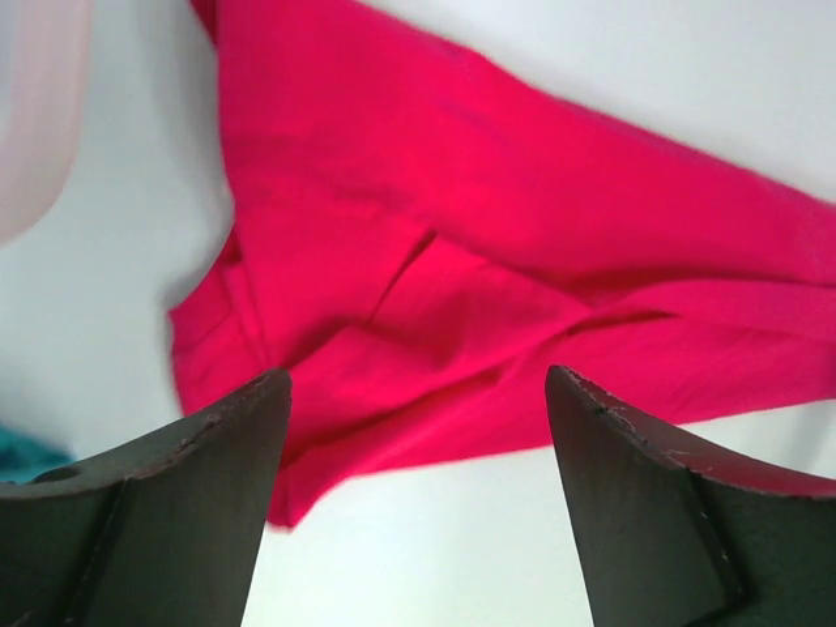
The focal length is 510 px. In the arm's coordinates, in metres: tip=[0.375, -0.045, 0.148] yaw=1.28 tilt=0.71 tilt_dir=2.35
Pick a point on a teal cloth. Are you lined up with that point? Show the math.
Teal cloth: at (28, 457)
Going straight down, the gripper lands at: (329, 294)
Error right in the image ≈ -0.141 m
Error up in the image ≈ -0.064 m
Image right, in the arm's axes = (cos(yaw), sin(yaw)) = (cos(1.28), sin(1.28)) = (0.287, 0.958)
Image up, in the arm's axes = (-sin(yaw), cos(yaw)) = (-0.958, 0.287)
Move = error right × image right + error up × image up = -0.141 × (0.287, 0.958) + (-0.064) × (-0.958, 0.287) = (0.021, -0.153) m
Goal = tip + move = (0.375, -0.045) + (0.021, -0.153) = (0.396, -0.198) m
Distance to move = √(0.021² + (-0.153)²) = 0.154 m
Lined up (within 0.02 m)? 0.154 ≥ 0.02, so no
